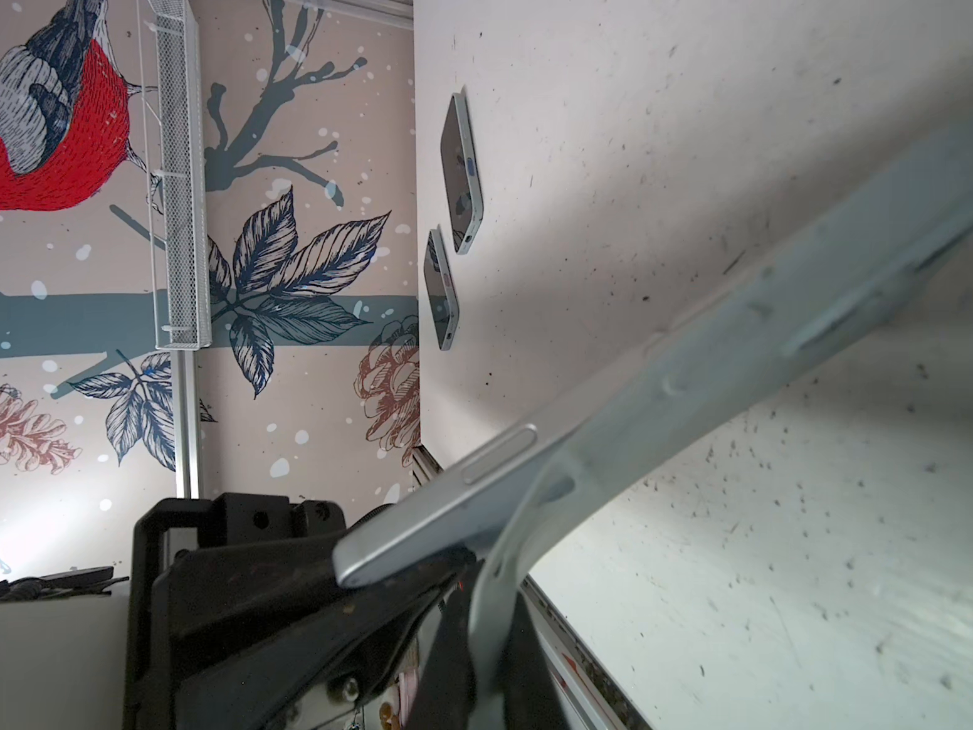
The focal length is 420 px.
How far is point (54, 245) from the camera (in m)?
0.611
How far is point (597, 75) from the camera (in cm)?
23.3
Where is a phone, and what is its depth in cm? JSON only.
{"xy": [460, 168], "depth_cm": 44.0}
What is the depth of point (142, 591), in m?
0.129
